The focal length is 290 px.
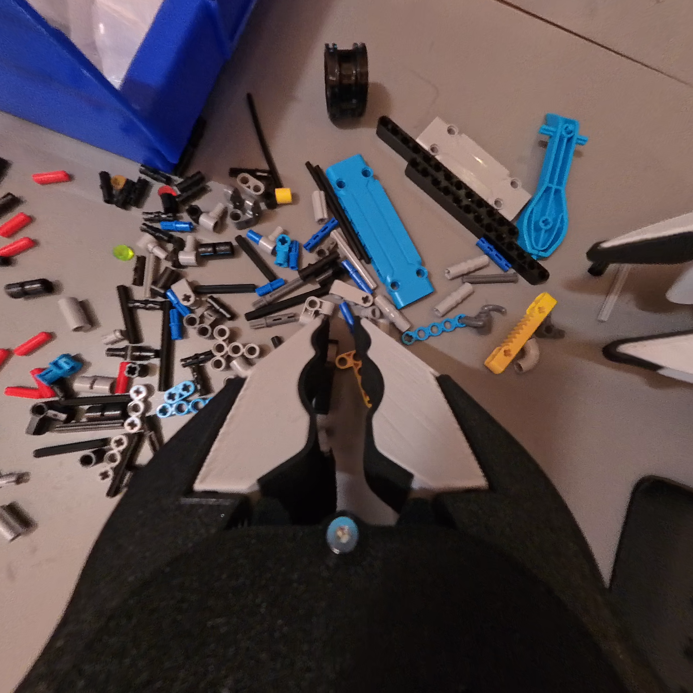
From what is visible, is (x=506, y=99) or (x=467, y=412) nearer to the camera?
(x=467, y=412)

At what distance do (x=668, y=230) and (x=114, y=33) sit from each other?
0.240 meters

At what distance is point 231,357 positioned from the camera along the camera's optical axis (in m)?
0.153

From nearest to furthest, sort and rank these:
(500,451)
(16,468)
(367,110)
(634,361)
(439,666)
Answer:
(439,666) < (500,451) < (634,361) < (16,468) < (367,110)

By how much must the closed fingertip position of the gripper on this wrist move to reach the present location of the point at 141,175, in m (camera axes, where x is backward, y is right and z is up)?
(-0.008, -0.113, 0.080)

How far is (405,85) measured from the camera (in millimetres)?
178

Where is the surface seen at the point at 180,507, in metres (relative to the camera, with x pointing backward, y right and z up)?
(-0.059, -0.034, -0.033)

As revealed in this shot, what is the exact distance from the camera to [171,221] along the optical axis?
0.156 m

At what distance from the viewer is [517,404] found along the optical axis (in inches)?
6.41

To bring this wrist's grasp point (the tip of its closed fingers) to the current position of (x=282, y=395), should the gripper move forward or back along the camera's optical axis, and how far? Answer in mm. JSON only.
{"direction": "back", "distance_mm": 66}

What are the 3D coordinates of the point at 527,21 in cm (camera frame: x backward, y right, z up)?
(-18.9, 11.8, 21.1)

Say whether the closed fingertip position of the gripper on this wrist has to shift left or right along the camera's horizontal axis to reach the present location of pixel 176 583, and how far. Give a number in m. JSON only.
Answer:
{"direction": "left", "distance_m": 0.027}

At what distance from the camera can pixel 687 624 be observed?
0.451 ft

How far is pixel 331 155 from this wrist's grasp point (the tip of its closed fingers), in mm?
99

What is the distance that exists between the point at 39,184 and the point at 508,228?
0.843 ft

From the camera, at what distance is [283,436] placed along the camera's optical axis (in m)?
0.074

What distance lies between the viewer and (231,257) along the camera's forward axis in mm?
160

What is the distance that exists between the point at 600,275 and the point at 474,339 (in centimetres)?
8.7

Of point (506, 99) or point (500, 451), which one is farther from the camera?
point (506, 99)

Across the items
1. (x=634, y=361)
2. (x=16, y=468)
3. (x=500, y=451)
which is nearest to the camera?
(x=500, y=451)

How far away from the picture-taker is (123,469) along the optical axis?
0.140 m

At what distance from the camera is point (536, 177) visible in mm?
178

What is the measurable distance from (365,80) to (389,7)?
0.088m

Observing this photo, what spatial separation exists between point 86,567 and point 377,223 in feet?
0.546

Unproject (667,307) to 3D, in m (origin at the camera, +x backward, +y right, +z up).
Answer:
(-0.175, 0.193, 0.023)

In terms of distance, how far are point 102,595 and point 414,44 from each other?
0.278m

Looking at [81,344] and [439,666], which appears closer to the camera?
[439,666]
